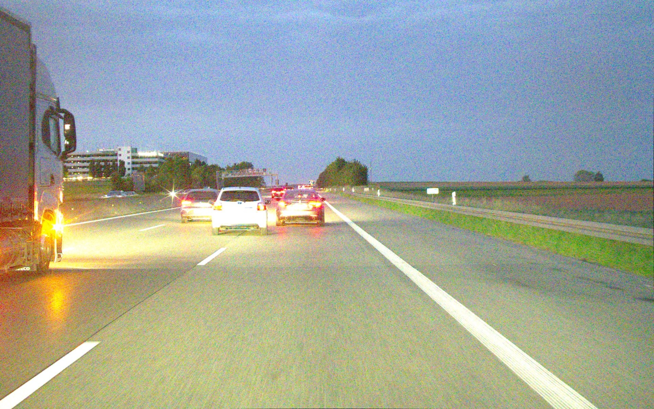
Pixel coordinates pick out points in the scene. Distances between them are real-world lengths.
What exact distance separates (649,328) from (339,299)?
4429 millimetres

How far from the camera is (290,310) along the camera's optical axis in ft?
46.7

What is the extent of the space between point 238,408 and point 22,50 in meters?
10.9

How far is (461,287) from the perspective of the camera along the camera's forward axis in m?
17.4

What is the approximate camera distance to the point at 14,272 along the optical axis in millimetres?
17651

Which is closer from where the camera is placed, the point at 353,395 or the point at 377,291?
the point at 353,395

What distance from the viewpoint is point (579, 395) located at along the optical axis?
8.53 m

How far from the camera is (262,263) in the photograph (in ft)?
73.5

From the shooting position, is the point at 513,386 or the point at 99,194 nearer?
the point at 513,386

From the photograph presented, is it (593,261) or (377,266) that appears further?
(593,261)

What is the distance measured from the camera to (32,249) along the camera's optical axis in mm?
18097

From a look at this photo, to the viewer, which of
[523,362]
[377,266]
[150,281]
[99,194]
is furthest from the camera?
[99,194]

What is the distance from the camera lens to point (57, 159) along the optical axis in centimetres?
1946

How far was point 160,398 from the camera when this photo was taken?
8.29 metres

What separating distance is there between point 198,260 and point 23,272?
5.80 m

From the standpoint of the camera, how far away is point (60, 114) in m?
19.1

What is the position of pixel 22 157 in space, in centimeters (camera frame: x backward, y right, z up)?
(-1739, -450, 63)

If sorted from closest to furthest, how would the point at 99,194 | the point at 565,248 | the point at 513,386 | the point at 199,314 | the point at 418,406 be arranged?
the point at 418,406 → the point at 513,386 → the point at 199,314 → the point at 565,248 → the point at 99,194

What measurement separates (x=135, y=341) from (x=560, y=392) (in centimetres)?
454

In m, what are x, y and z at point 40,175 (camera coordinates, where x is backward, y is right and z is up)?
(-18.27, -4.46, 0.39)

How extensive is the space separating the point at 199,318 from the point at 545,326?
12.6 feet

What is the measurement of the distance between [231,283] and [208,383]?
8.77 meters

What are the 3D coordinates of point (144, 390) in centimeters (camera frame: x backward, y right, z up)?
(-861, -133, -139)
